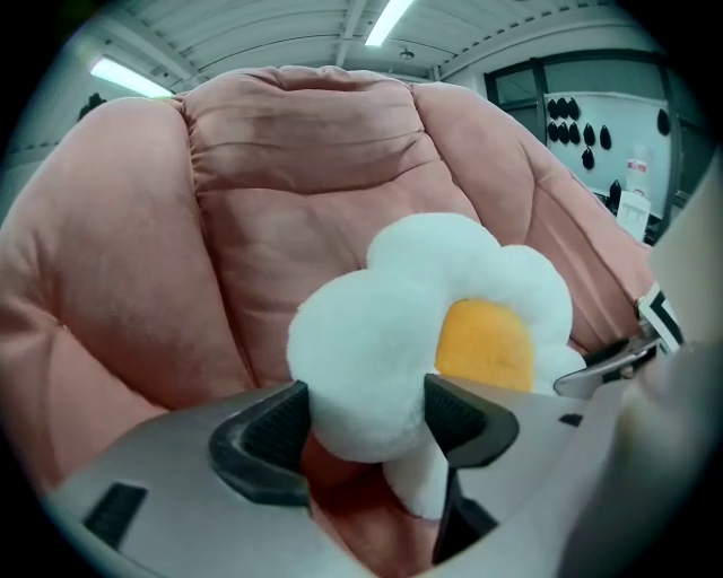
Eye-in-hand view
(1) Given the spot at pixel (267,334) and the spot at pixel (452,181), return the one farther from the camera. Answer in a sentence.
Solution: The spot at pixel (452,181) is further.
(2) What's the depth of the spot at pixel (233,212) in this frame? Answer in a sentence.
Solution: It's about 12.2 cm away.
(3) The spot at pixel (438,172) is less than 44 cm from camera, true?
Solution: yes
(4) For the spot at pixel (512,182) and the spot at pixel (295,298), whose distance to the camera is larger? Answer in a sentence.
Solution: The more distant is the spot at pixel (512,182).
(5) Looking at this photo, what's the depth of the spot at pixel (246,283)? Tell me briefly.
Solution: Approximately 11.7 cm.
(6) Measure how far the spot at pixel (267,334) and the spot at pixel (438,172) are from each other. Tell me briefly.
Solution: Approximately 30.4 cm.
